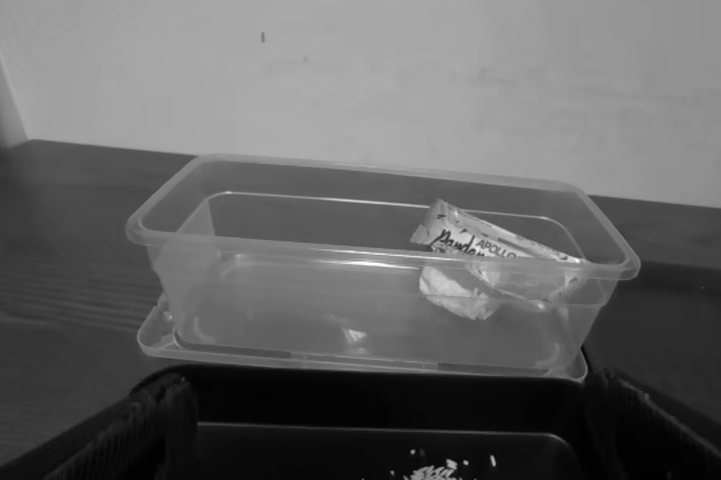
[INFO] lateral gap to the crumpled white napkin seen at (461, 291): 4.7 centimetres right
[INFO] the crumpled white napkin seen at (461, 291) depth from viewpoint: 26.8 centimetres
